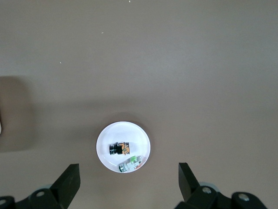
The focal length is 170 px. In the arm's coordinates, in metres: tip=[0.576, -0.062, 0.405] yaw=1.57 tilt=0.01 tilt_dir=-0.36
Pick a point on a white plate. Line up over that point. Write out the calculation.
White plate: pixel (108, 138)
Going straight down, the gripper lands at: (136, 107)
Error right in the image ≈ -0.099 m
Error up in the image ≈ -0.106 m
Image right, in the arm's axes = (cos(yaw), sin(yaw)) = (cos(1.57), sin(1.57)) = (0.001, 1.000)
Image up, in the arm's axes = (-sin(yaw), cos(yaw)) = (-1.000, 0.001)
Move = error right × image right + error up × image up = -0.099 × (0.001, 1.000) + (-0.106) × (-1.000, 0.001) = (0.106, -0.099) m
Target = tip + move = (0.576, -0.062) + (0.106, -0.099) = (0.682, -0.161) m
Distance to move = √(0.106² + (-0.099)²) = 0.145 m
Already lined up (within 0.02 m)? 0.145 ≥ 0.02, so no
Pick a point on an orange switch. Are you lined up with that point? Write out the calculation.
Orange switch: pixel (119, 149)
Going straight down, the gripper lands at: (136, 107)
Error right in the image ≈ -0.058 m
Error up in the image ≈ -0.138 m
Image right, in the arm's axes = (cos(yaw), sin(yaw)) = (cos(1.57), sin(1.57)) = (0.001, 1.000)
Image up, in the arm's axes = (-sin(yaw), cos(yaw)) = (-1.000, 0.001)
Move = error right × image right + error up × image up = -0.058 × (0.001, 1.000) + (-0.138) × (-1.000, 0.001) = (0.138, -0.058) m
Target = tip + move = (0.576, -0.062) + (0.138, -0.058) = (0.714, -0.120) m
Distance to move = √(0.138² + (-0.058)²) = 0.150 m
Lined up (within 0.02 m)? 0.150 ≥ 0.02, so no
